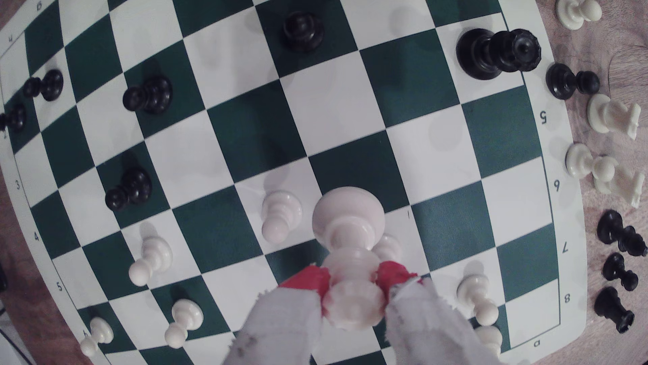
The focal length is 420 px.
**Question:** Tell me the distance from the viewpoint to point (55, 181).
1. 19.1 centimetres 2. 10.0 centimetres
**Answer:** 1

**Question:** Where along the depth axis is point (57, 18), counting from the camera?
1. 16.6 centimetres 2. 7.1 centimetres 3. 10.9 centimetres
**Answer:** 1

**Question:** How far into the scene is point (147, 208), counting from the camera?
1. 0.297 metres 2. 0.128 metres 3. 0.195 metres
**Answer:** 3

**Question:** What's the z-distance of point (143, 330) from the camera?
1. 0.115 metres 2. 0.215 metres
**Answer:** 2

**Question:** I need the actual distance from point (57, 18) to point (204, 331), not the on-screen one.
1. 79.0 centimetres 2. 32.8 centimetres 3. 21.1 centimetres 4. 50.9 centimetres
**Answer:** 3

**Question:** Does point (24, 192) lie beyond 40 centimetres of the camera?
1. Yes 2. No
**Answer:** 2

